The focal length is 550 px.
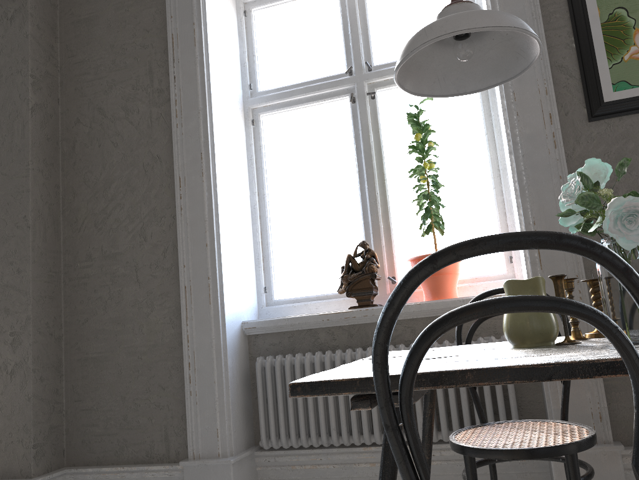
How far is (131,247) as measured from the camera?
9.02 feet

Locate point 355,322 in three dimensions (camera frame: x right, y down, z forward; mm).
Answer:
(56, 387, 2584)

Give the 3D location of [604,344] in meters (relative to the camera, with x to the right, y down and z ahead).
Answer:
(0.58, 0.23, 1.22)

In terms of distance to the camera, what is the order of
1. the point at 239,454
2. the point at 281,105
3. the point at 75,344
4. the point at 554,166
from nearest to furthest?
the point at 554,166 → the point at 239,454 → the point at 75,344 → the point at 281,105

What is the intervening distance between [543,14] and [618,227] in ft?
5.28

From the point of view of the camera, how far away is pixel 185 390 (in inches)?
99.6

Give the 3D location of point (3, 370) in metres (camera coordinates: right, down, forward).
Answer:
(-1.61, 0.62, 2.62)

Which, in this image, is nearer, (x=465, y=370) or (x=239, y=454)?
(x=465, y=370)

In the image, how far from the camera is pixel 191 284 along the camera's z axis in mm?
2595

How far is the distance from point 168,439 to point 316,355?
2.58 feet

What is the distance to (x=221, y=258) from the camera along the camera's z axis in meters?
2.60

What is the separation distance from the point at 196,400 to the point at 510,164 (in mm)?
1724

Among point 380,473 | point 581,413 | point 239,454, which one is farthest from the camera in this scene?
point 239,454

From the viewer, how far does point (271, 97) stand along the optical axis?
10.0 ft

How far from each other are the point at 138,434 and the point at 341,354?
103cm

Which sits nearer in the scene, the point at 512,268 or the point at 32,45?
the point at 512,268

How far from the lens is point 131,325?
2693 mm

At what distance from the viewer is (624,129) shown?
2.19 metres

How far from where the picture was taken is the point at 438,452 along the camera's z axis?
2.39 m

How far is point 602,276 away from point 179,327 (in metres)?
2.01

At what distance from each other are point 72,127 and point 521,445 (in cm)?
267

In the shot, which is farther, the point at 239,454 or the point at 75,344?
the point at 75,344

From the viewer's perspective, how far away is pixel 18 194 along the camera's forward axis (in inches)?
108
